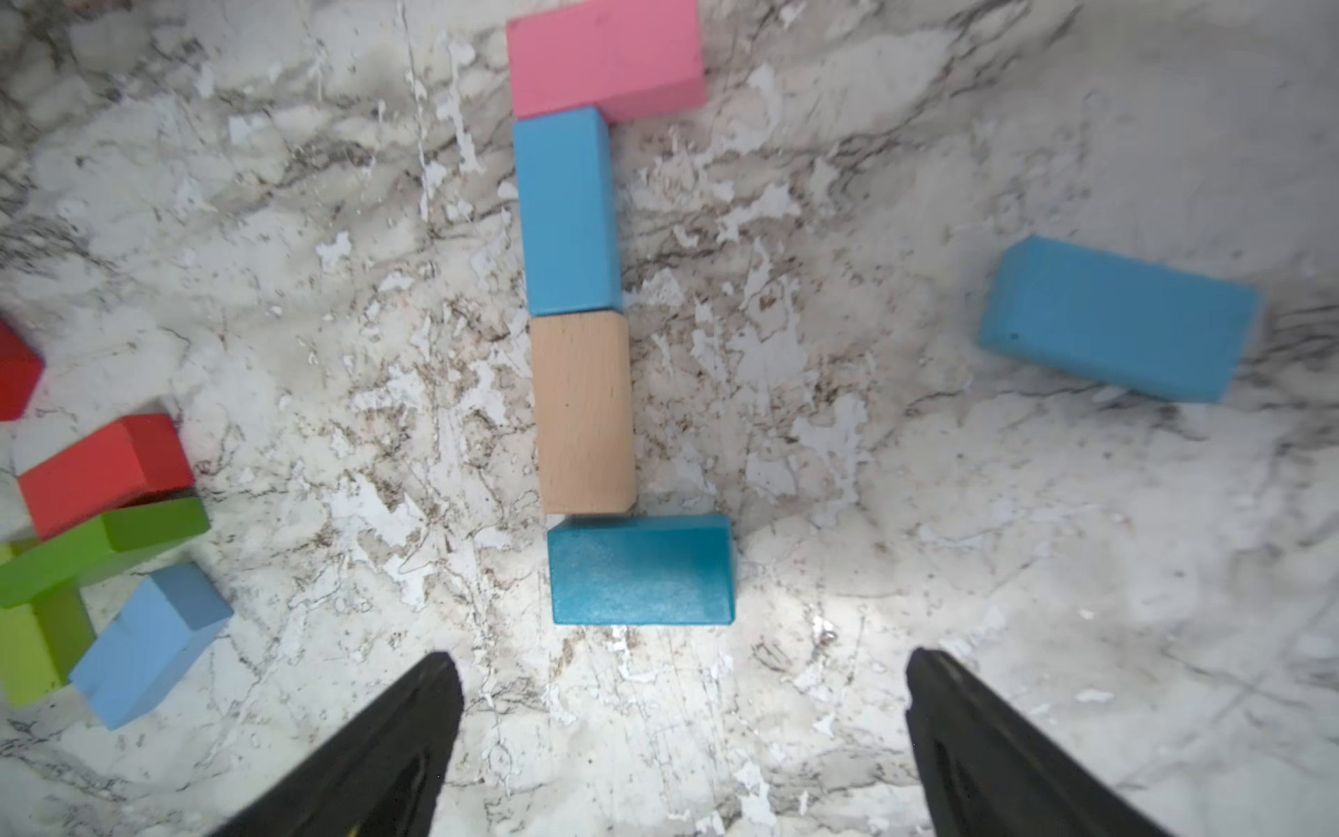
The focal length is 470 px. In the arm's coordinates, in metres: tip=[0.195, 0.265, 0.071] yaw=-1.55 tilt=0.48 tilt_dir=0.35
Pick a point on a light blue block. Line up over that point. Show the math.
Light blue block: at (568, 213)
Going straight down, the gripper lands at: (701, 590)
Error right in the picture ≈ -0.043 m
Error up in the picture ≈ 0.109 m
Picture right, in the arm's axes = (cos(yaw), sin(yaw)) = (cos(-1.55), sin(-1.55)) = (0.021, -1.000)
Picture up, in the arm's axes = (-sin(yaw), cos(yaw)) = (1.000, 0.021)
Move = error right × picture right + error up × picture up = -0.043 × (0.021, -1.000) + 0.109 × (1.000, 0.021) = (0.108, 0.045) m
New position = tip + move = (0.195, 0.265) + (0.108, 0.045) = (0.303, 0.310) m
Length of the move = √(0.108² + 0.045²) = 0.117 m
Lined up before the move (within 0.02 m)? 0.117 ≥ 0.02, so no
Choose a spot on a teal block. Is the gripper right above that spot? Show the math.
Teal block: at (641, 569)
Going straight down, the gripper lands at: (701, 590)
Error right in the picture ≈ -0.019 m
Error up in the picture ≈ 0.005 m
Picture right, in the arm's axes = (cos(yaw), sin(yaw)) = (cos(-1.55), sin(-1.55)) = (0.021, -1.000)
Picture up, in the arm's axes = (-sin(yaw), cos(yaw)) = (1.000, 0.021)
Move = error right × picture right + error up × picture up = -0.019 × (0.021, -1.000) + 0.005 × (1.000, 0.021) = (0.005, 0.019) m
New position = tip + move = (0.195, 0.265) + (0.005, 0.019) = (0.200, 0.284) m
Length of the move = √(0.005² + 0.019²) = 0.01965 m
Lined up (within 0.02 m)? 0.01965 < 0.02, so yes
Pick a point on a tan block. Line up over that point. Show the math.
Tan block: at (585, 412)
Going straight down, the gripper lands at: (701, 590)
Error right in the picture ≈ -0.037 m
Error up in the picture ≈ 0.051 m
Picture right, in the arm's axes = (cos(yaw), sin(yaw)) = (cos(-1.55), sin(-1.55)) = (0.021, -1.000)
Picture up, in the arm's axes = (-sin(yaw), cos(yaw)) = (1.000, 0.021)
Move = error right × picture right + error up × picture up = -0.037 × (0.021, -1.000) + 0.051 × (1.000, 0.021) = (0.050, 0.038) m
New position = tip + move = (0.195, 0.265) + (0.050, 0.038) = (0.245, 0.303) m
Length of the move = √(0.050² + 0.038²) = 0.063 m
Lined up before the move (within 0.02 m)? 0.063 ≥ 0.02, so no
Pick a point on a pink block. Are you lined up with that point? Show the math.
Pink block: at (606, 54)
Going straight down, the gripper lands at: (701, 590)
Error right in the picture ≈ -0.030 m
Error up in the picture ≈ 0.152 m
Picture right, in the arm's axes = (cos(yaw), sin(yaw)) = (cos(-1.55), sin(-1.55)) = (0.021, -1.000)
Picture up, in the arm's axes = (-sin(yaw), cos(yaw)) = (1.000, 0.021)
Move = error right × picture right + error up × picture up = -0.030 × (0.021, -1.000) + 0.152 × (1.000, 0.021) = (0.151, 0.033) m
New position = tip + move = (0.195, 0.265) + (0.151, 0.033) = (0.346, 0.298) m
Length of the move = √(0.151² + 0.033²) = 0.155 m
Lined up (within 0.02 m)? 0.155 ≥ 0.02, so no
